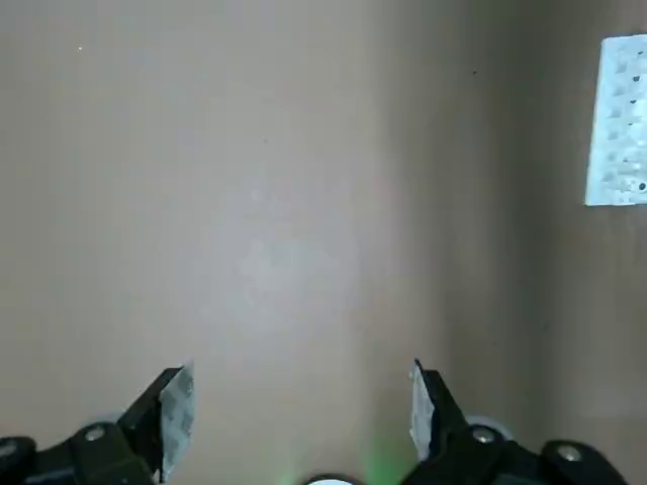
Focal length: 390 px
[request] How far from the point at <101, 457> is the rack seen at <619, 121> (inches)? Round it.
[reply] About 26 inches
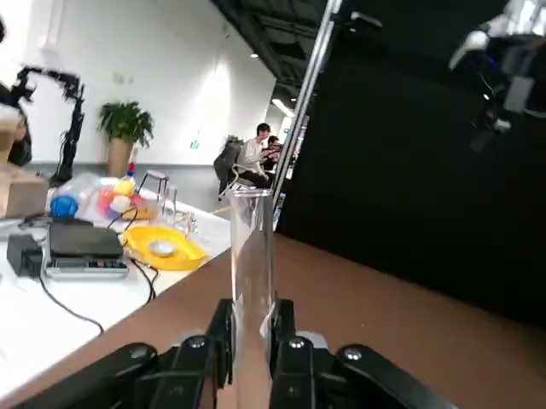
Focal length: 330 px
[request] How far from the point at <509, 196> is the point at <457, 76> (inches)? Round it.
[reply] About 18 inches
